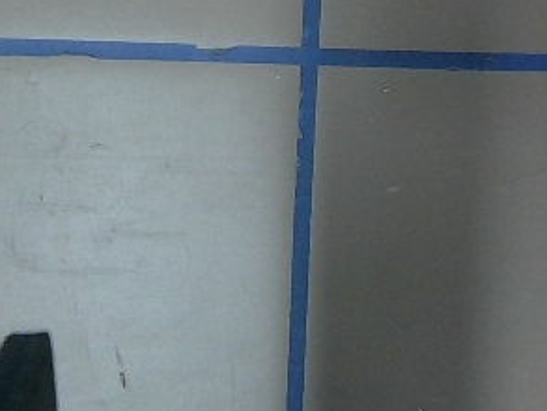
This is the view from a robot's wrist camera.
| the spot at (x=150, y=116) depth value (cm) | 48.9 |
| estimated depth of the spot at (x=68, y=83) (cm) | 48.5 |
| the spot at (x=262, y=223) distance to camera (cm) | 50.3 |
